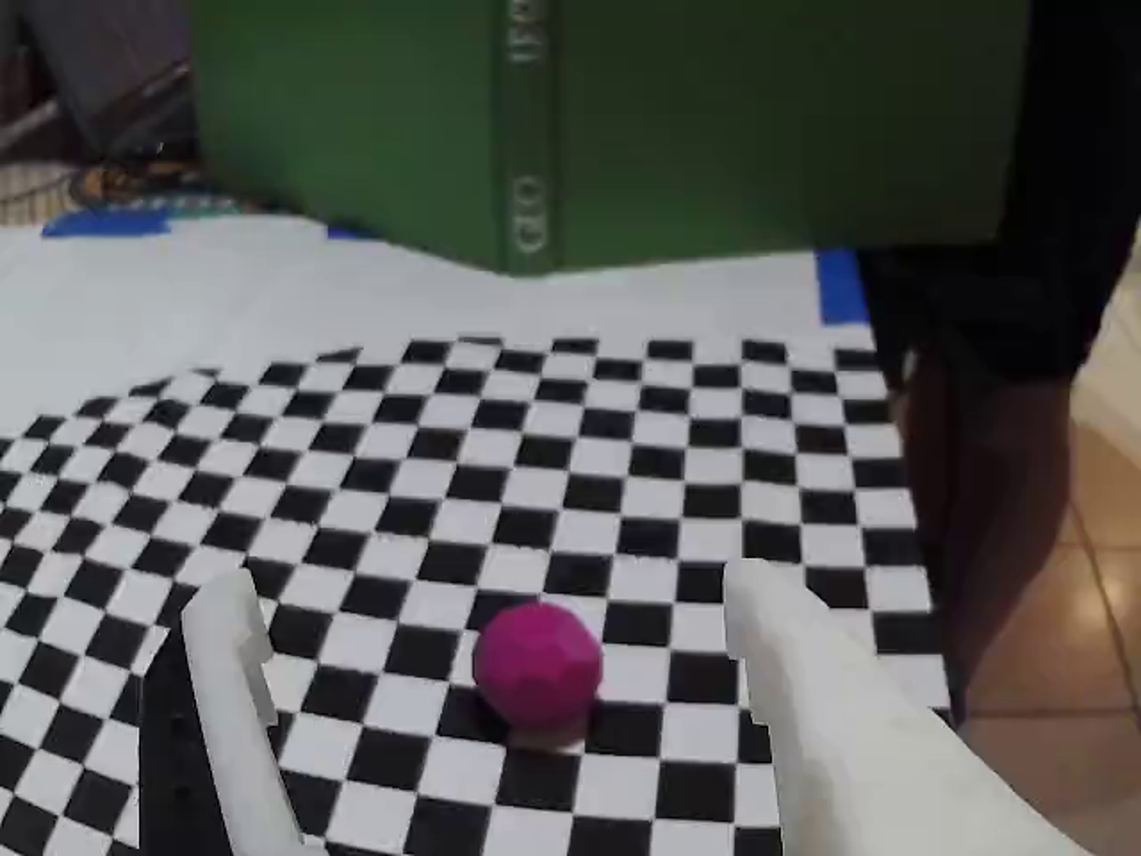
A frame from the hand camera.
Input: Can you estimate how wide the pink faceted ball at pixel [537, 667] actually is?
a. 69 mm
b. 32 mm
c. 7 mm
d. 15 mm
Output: b
